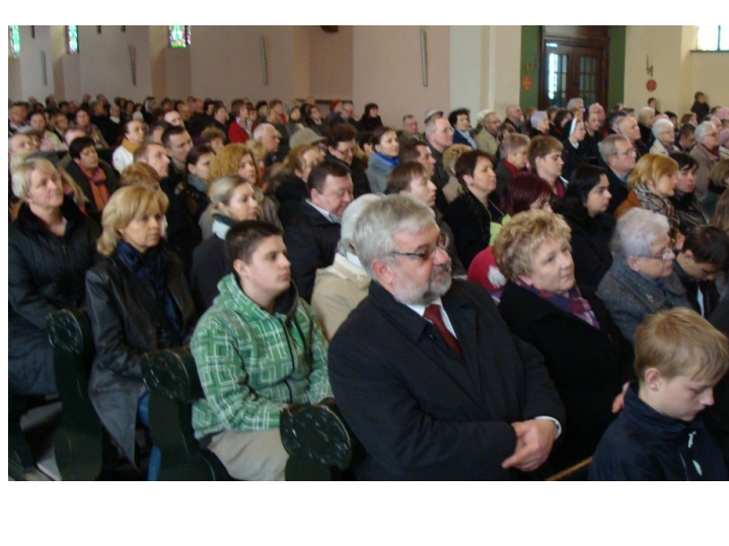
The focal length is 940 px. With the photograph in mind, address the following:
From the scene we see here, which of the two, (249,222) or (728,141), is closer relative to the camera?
(249,222)

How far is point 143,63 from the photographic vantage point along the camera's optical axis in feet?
70.0

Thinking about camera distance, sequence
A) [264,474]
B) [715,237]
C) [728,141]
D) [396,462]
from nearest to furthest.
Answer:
[396,462], [264,474], [715,237], [728,141]

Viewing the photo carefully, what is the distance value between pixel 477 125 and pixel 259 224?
854cm

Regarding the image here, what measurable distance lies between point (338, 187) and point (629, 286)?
1.71 meters

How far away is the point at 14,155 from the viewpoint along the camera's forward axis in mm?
5398

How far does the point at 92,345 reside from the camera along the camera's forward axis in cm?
381

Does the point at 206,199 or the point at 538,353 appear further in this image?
the point at 206,199

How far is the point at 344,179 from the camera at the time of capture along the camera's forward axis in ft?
15.7

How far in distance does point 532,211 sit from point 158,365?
1.43 metres

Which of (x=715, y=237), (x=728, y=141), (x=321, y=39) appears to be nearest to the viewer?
(x=715, y=237)

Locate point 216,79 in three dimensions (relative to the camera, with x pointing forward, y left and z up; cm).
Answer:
(1909, 299, 391)

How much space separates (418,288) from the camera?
8.78 feet

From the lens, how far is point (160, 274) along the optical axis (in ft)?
13.0

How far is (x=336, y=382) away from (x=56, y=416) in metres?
2.43

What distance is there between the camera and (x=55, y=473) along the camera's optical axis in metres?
4.13

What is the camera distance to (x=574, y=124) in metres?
9.28

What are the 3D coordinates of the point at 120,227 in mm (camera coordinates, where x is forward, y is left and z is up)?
(3902, 999, 187)

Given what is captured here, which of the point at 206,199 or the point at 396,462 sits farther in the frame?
the point at 206,199

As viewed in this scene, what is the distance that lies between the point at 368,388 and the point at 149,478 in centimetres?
137

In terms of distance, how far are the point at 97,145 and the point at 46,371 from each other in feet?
17.7

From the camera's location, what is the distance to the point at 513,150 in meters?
6.86

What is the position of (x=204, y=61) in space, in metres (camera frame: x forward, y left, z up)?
(19.53, 3.31, 4.38)
